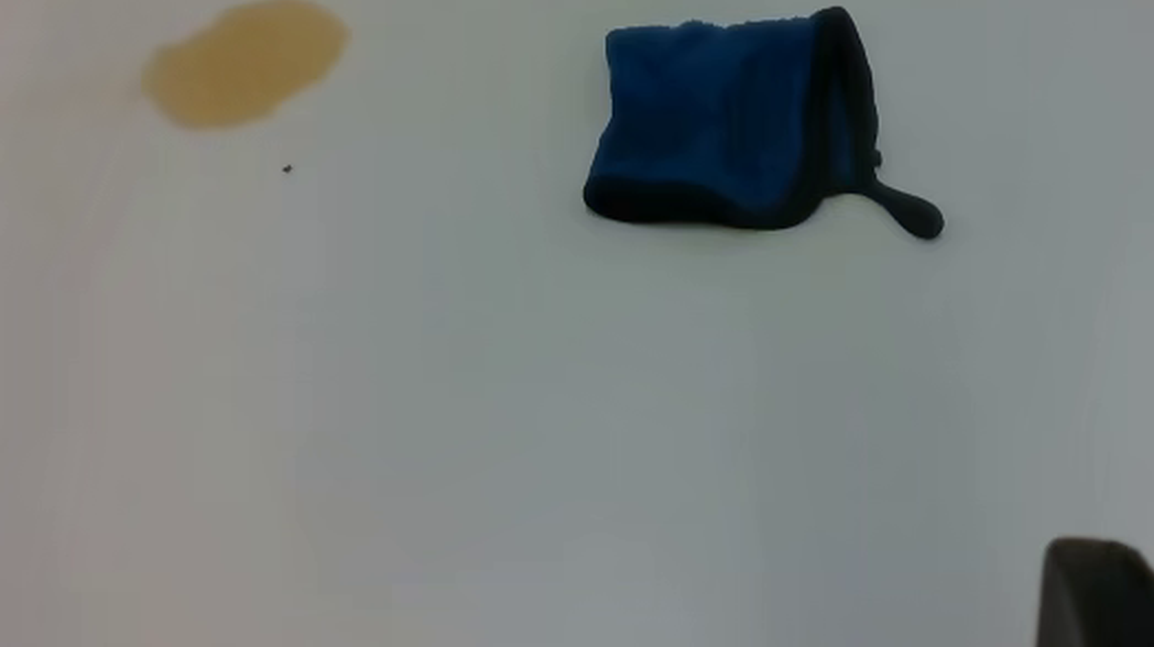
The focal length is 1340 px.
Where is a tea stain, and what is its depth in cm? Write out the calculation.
Location: (245, 62)
Edges: (161, 111), (333, 14)
Size in the image = sqrt((333 - 161)^2 + (111 - 14)^2) = 197 px
Actual size ≈ 9.0 cm
Depth = focal length * actual size / size in the image = 1340 * 9.0 / 197 = 61.2 cm
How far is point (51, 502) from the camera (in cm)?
50.3
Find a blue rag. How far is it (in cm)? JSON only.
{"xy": [727, 124], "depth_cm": 57.4}
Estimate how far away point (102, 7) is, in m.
0.64
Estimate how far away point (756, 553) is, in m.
0.48
